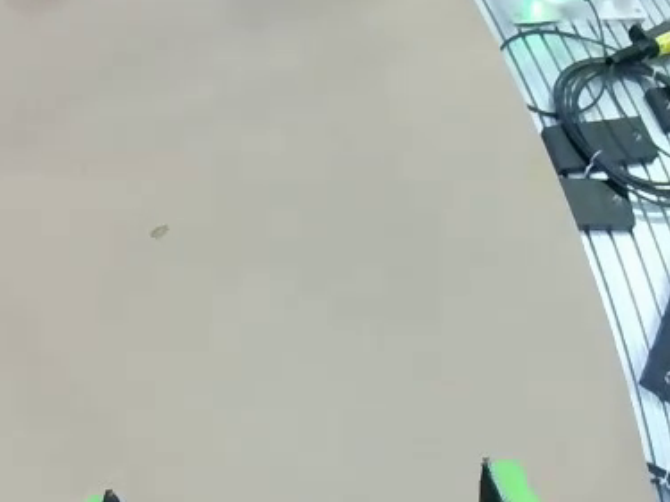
The distance between the lens and the table located at (259, 315) is 50.5 cm.
Between the table located at (259, 315) and the spot at pixel (497, 361), the distance is 19.2 cm.
Measured point to point, the spot at pixel (338, 435) and the spot at pixel (83, 302) are 23.5 cm apart.
Judging by eye, the spot at pixel (399, 277) is 52.2 cm from the camera.
Between the spot at pixel (59, 111) and the spot at pixel (497, 361), the one more in the foreground is the spot at pixel (497, 361).
From the viewpoint of this photo, the spot at pixel (83, 302) is 50.4 cm away.
Relative to the camera, the spot at pixel (385, 401) sits at a depth of 48.1 cm.
